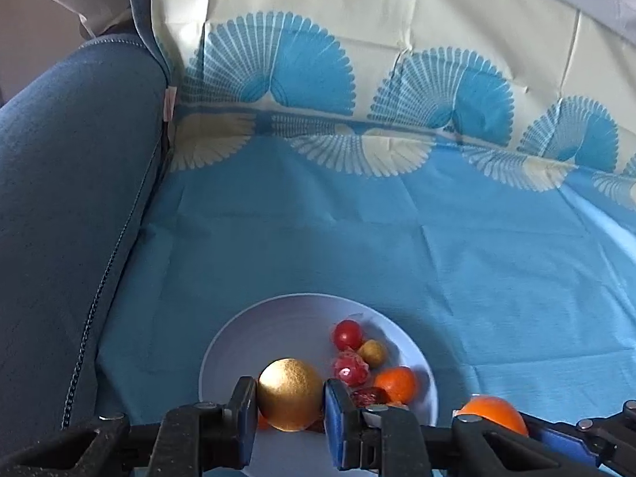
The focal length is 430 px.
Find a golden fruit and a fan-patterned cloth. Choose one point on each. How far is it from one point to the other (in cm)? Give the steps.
Golden fruit: pixel (290, 393), depth ≈ 13.6 cm
Fan-patterned cloth: pixel (420, 222), depth ≈ 54.3 cm
Offset across the image ≈ 20.4 cm
Depth offset = 54.3 − 13.6 = 40.7 cm
Total distance = √(offset across the image² + depth offset²) = √(20.4² + 40.7²) = 45.5 cm
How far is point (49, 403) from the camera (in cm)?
25.3
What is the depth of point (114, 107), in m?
0.44
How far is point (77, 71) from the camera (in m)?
0.45
